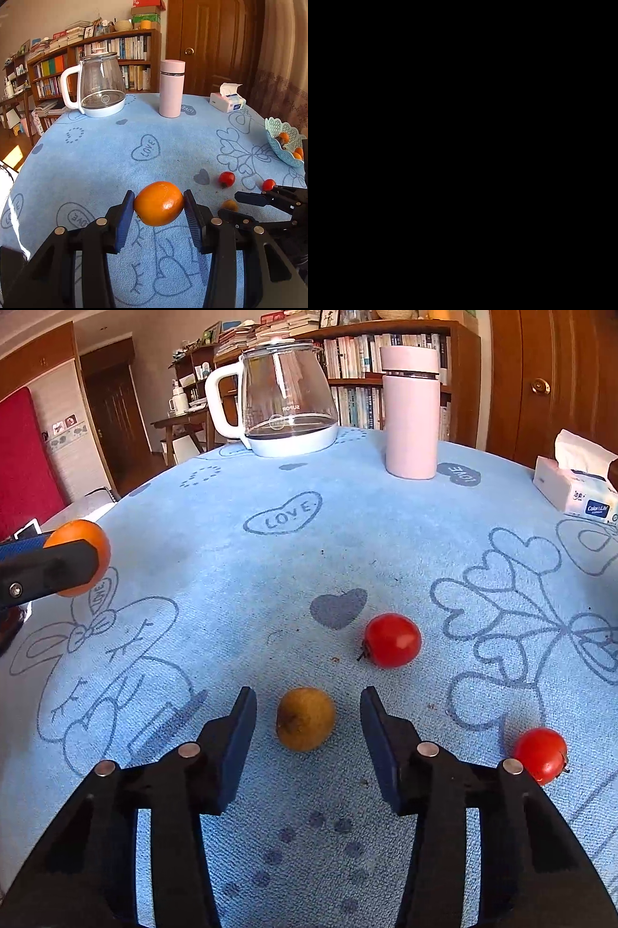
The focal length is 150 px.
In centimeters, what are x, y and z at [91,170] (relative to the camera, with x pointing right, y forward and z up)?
(-11.6, 25.0, -3.0)

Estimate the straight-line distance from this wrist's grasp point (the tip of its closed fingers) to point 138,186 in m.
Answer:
0.107

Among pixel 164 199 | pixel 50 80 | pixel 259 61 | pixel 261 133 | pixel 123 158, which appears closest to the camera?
pixel 164 199

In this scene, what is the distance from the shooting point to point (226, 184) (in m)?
0.221

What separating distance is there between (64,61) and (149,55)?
3.062 ft

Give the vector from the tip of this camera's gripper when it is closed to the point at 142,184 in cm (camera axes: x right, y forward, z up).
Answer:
(-2.3, 10.5, -1.3)

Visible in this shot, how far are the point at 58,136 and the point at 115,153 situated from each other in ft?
0.581

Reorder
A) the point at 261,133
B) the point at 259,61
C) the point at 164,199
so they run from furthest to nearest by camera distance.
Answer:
the point at 259,61 → the point at 261,133 → the point at 164,199

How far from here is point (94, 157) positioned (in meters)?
0.275

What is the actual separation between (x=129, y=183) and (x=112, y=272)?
5.67 inches

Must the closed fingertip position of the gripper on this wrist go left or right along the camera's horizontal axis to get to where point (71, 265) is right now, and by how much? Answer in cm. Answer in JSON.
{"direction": "left", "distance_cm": 4.8}

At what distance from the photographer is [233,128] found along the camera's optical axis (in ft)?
1.230

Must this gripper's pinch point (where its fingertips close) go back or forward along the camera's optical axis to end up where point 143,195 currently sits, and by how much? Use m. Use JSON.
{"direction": "back", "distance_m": 0.022}

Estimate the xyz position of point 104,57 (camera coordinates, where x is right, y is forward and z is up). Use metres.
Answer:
(-0.137, 0.320, 0.264)

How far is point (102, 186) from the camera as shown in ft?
0.746

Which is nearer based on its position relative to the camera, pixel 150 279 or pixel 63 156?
pixel 150 279

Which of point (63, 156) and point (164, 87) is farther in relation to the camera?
point (164, 87)

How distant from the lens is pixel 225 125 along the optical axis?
1.266 feet

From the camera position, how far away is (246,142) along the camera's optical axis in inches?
13.01

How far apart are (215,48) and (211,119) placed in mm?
995

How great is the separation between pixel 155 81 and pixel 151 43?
0.334 meters

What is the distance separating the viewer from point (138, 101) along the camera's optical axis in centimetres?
48.4

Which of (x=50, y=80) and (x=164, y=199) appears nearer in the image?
(x=164, y=199)

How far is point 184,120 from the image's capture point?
397 mm

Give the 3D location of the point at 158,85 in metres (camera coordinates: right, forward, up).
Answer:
(0.038, 1.149, 0.585)

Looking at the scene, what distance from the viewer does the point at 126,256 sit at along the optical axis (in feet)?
0.473

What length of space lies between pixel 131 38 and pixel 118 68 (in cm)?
82.3
